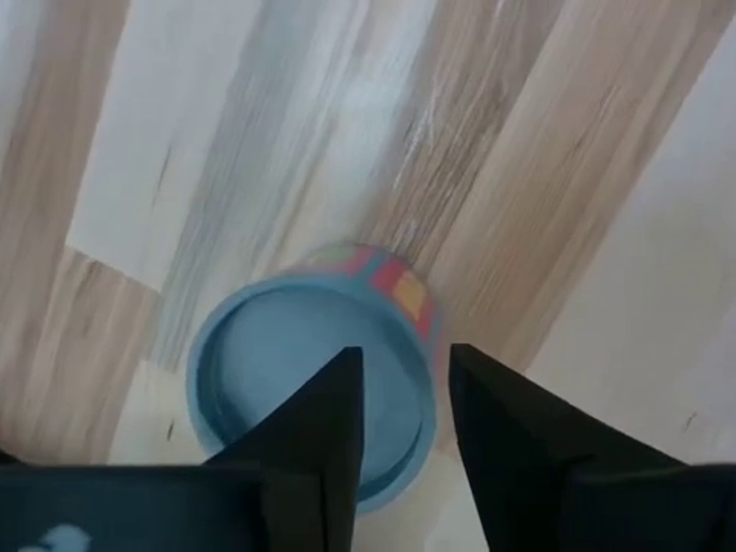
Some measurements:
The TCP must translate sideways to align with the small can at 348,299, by 1.3 cm to the left.
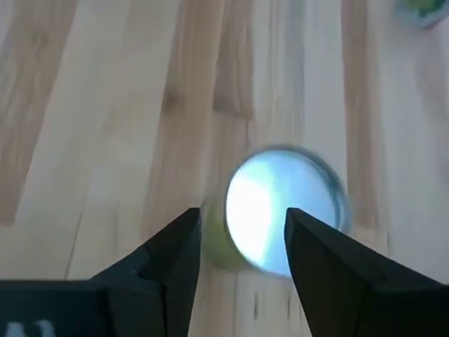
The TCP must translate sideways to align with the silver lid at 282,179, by 2.4 cm to the right.
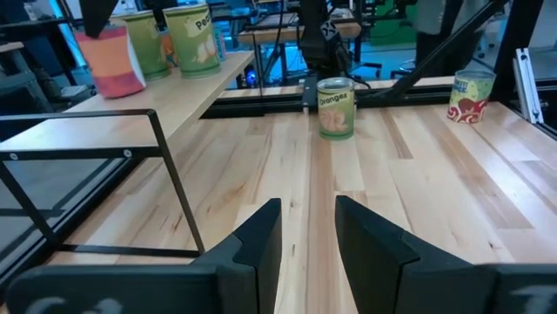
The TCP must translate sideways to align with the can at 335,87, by 8.3 cm to the right.
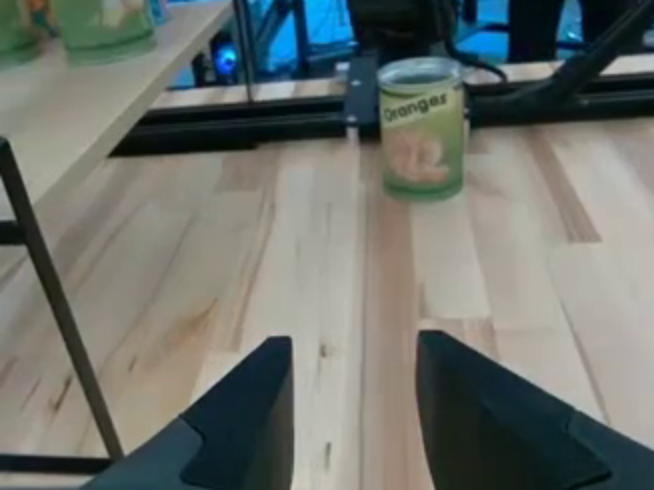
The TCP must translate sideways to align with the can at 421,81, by 8.4 cm to the right.
